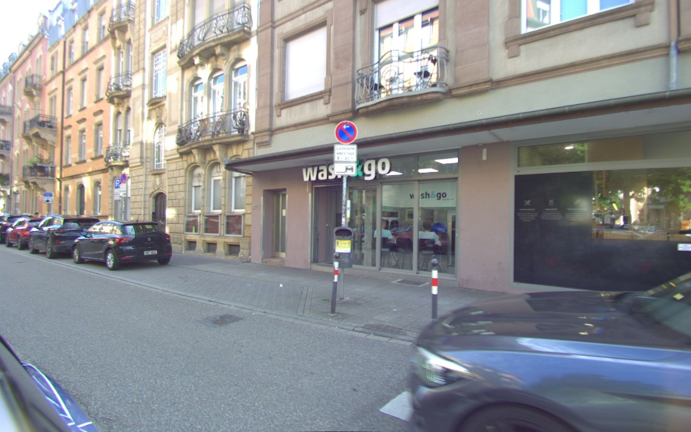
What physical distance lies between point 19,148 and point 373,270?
4054 cm

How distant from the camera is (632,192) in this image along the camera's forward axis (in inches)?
438

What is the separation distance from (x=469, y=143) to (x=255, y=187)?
7.11m

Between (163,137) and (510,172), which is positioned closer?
(510,172)

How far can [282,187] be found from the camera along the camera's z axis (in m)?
11.2

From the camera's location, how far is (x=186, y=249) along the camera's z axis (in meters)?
14.9

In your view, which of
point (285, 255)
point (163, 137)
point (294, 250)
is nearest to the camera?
point (294, 250)

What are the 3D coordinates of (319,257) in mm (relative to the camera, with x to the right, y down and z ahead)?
(-608, 1228, 10667)

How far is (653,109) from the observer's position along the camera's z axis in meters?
5.24

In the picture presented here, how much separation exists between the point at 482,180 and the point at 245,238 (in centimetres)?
808

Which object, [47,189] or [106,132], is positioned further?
[47,189]

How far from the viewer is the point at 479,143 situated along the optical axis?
7465 millimetres

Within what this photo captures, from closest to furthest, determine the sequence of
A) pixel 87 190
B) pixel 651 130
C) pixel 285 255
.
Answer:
pixel 651 130, pixel 285 255, pixel 87 190

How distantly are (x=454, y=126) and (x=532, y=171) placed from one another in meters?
1.78

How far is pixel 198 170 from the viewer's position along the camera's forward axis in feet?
49.2

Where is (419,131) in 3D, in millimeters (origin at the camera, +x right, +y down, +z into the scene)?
(1563, -1602, 7092)

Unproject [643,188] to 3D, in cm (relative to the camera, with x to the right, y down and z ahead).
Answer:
(930, -77, 1101)

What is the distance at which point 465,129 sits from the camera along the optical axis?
6.69m

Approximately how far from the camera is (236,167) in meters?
11.1

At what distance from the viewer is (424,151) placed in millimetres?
8249

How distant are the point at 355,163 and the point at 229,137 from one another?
7524 millimetres

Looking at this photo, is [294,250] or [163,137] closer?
[294,250]

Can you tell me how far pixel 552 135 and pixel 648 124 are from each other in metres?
1.35
